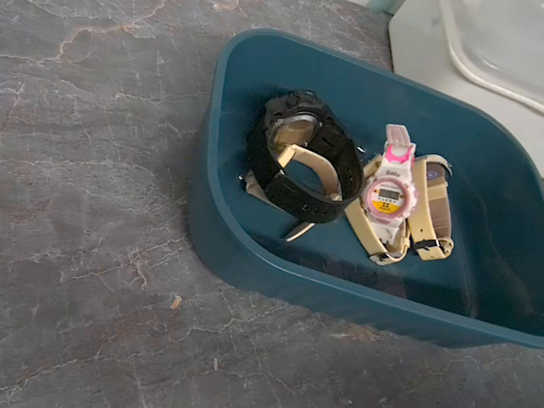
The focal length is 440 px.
Query: Is it the spot at (328, 350) or the spot at (191, 369) that's farther from the camera?
Result: The spot at (328, 350)
Query: Is it the spot at (291, 101) or the spot at (236, 346) that's farther from the camera?
Result: The spot at (291, 101)
